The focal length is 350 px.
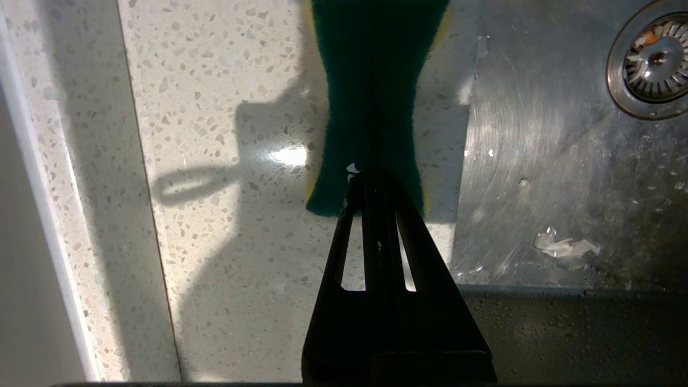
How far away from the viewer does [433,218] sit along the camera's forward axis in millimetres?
175

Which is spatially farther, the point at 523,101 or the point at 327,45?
the point at 523,101

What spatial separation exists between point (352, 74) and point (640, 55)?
367mm

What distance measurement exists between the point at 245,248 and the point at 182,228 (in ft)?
0.12

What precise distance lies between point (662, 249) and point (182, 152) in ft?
1.67

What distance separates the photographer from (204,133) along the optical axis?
0.551 ft

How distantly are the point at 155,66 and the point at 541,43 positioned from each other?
1.161 ft

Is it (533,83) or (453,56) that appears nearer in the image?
(453,56)

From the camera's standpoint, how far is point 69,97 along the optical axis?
128mm

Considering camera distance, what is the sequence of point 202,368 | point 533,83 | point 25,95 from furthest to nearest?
1. point 533,83
2. point 202,368
3. point 25,95

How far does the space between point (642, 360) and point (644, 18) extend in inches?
13.24

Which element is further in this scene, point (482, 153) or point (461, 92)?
point (482, 153)

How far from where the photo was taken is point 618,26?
1.119 feet

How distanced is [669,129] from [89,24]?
0.50 meters

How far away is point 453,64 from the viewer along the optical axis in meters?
0.15

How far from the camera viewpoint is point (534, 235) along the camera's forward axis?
40.0 centimetres

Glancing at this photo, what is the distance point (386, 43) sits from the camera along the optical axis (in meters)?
0.14

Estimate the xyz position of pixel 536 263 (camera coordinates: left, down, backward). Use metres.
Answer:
(-0.226, 0.075, -0.411)

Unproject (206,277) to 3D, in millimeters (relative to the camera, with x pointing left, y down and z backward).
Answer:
(76, 43, -192)

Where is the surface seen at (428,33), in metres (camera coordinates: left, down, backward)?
(-0.035, -0.070, -0.145)

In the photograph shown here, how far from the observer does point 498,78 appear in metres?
0.36

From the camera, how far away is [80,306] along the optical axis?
150 mm

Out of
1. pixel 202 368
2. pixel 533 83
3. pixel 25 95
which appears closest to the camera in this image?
pixel 25 95
